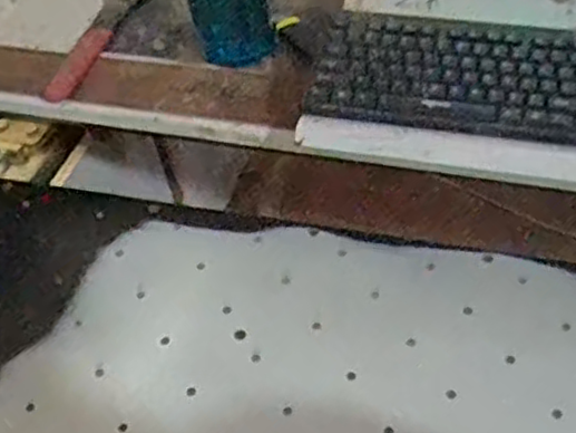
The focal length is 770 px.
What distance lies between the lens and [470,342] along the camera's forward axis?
74.7 cm

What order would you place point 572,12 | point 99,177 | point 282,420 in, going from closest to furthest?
point 282,420 → point 572,12 → point 99,177

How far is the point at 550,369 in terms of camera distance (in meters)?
0.713

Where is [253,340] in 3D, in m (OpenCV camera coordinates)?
(-0.035, 0.126, 0.789)

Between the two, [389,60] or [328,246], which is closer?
[389,60]

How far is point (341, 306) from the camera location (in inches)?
31.58

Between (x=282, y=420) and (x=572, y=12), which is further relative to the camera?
(x=572, y=12)

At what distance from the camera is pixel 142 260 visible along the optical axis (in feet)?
2.879

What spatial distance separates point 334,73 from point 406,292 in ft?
0.770

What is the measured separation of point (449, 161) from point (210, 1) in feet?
1.048

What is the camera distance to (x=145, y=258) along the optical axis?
879 millimetres

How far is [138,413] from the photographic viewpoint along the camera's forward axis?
0.754m

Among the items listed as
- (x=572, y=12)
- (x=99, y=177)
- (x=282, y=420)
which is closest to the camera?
(x=282, y=420)

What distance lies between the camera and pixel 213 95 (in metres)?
0.861

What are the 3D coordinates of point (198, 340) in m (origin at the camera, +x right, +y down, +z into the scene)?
(-0.090, 0.127, 0.799)

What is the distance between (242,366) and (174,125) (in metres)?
0.275

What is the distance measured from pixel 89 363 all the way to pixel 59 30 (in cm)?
42.7

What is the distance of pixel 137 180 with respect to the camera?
1.446 m

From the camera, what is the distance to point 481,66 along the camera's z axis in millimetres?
730

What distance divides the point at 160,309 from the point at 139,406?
0.112m

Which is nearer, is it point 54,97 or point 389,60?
point 389,60

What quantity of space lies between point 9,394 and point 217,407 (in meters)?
0.207

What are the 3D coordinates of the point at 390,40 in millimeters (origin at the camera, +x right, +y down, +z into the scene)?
(102, -175, 770)
